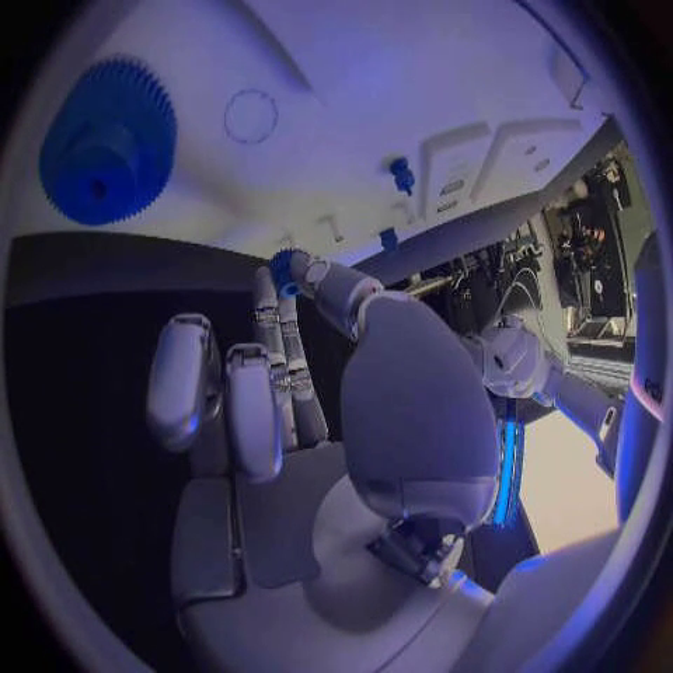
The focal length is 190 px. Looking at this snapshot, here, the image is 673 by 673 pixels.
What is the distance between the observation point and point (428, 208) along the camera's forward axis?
17.3 centimetres

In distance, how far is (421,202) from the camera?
16.7 centimetres

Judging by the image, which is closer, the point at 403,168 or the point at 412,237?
the point at 403,168

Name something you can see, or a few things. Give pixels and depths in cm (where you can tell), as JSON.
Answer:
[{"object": "large blue gear", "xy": [108, 143]}, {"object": "small blue peg", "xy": [403, 173], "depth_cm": 10.8}]

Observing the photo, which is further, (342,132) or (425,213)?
(425,213)

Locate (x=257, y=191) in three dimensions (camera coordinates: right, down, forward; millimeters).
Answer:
(-46, -72, 99)

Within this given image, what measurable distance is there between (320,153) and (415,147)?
0.067 metres

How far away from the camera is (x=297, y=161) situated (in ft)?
0.295

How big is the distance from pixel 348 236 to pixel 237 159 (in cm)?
15.1

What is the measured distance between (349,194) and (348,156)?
0.037 m

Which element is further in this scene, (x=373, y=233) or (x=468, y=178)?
(x=373, y=233)

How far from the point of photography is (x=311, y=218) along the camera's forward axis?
149 mm

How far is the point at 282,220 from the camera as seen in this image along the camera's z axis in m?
0.138

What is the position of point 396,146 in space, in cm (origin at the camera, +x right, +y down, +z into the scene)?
(4.2, -9.8, 9.4)

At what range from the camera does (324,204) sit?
13.6cm

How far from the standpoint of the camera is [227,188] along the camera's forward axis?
0.086 meters

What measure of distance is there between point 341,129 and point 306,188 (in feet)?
0.143

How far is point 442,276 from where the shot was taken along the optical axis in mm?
1433
